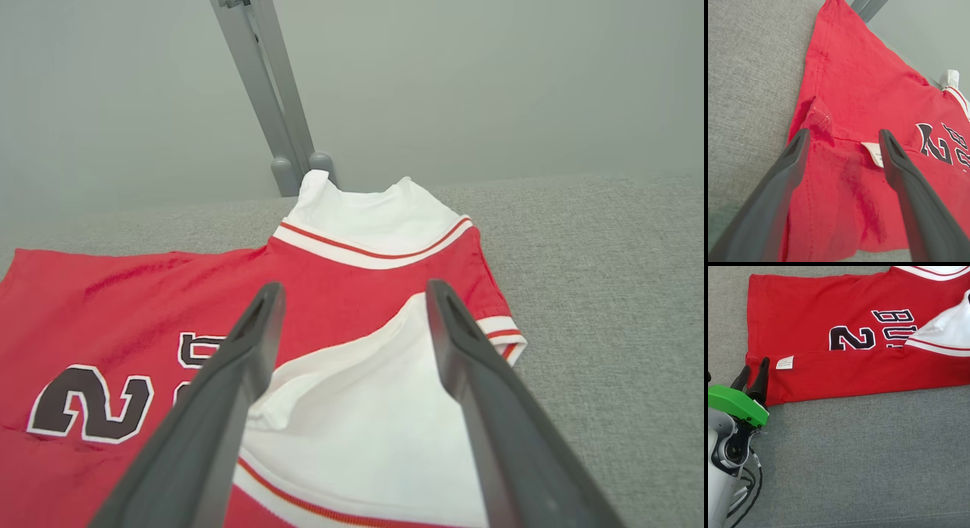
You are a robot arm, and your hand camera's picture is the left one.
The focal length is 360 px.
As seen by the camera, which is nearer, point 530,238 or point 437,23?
point 530,238

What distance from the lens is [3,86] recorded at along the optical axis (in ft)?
1.82

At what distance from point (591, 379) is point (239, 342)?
0.19 m

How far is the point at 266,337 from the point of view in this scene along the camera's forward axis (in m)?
0.09

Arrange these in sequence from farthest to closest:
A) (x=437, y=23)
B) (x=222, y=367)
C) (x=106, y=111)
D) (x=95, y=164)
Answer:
(x=95, y=164) → (x=106, y=111) → (x=437, y=23) → (x=222, y=367)

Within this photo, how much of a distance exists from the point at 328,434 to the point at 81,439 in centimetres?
14.9

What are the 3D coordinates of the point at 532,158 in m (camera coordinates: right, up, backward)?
(0.283, 0.166, -0.574)

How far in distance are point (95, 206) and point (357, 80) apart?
62.4 centimetres

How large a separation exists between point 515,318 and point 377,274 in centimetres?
9.0

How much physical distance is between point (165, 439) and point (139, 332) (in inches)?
8.43

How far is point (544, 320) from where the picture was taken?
0.21 meters

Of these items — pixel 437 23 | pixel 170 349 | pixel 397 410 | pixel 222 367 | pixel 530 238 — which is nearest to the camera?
pixel 222 367

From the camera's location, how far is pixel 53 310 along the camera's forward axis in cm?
27.0

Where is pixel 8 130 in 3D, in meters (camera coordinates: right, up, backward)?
(-0.633, 0.247, -0.621)

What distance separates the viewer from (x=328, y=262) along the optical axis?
10.26 inches

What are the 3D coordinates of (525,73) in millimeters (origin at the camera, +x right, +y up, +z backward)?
(231, 253, -480)

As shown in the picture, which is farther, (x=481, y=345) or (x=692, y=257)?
(x=692, y=257)

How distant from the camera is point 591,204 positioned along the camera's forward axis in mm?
279

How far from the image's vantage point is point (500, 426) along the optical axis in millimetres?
67

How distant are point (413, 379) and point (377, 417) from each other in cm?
2.8

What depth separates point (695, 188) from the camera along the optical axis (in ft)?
0.92

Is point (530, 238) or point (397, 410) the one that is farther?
point (530, 238)

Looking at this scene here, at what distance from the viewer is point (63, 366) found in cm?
24.0
